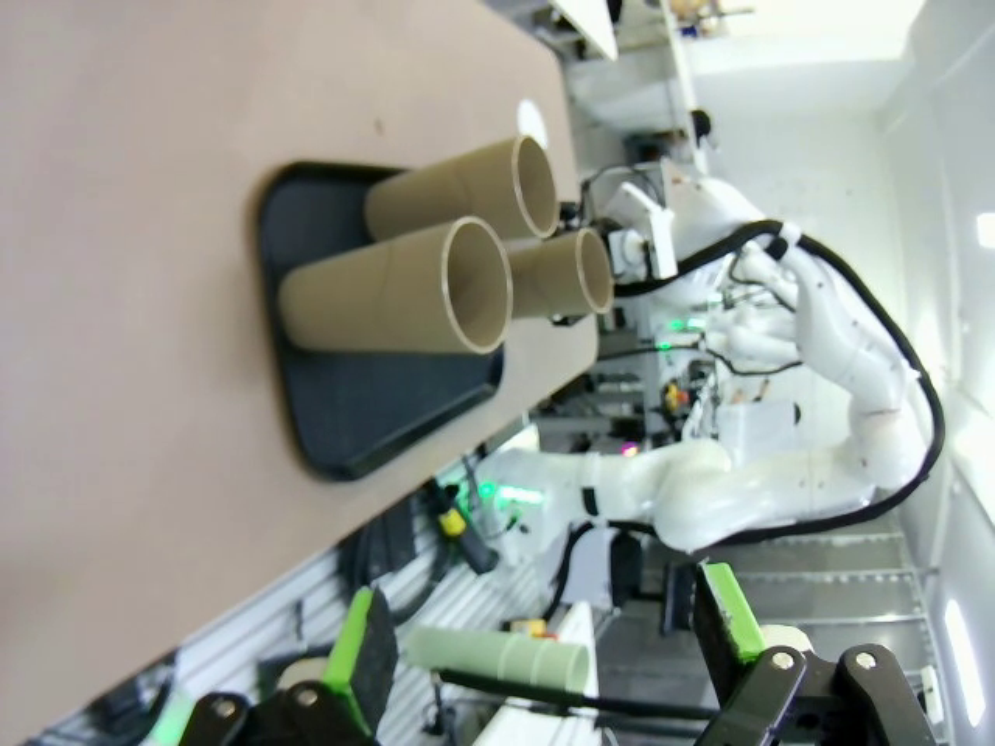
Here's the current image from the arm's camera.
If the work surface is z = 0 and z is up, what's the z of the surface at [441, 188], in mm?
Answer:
91 mm
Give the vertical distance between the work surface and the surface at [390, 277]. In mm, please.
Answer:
121 mm
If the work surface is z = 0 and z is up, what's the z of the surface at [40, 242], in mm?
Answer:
0 mm
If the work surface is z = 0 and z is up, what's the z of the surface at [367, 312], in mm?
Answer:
98 mm
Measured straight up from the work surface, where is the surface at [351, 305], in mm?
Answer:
85 mm
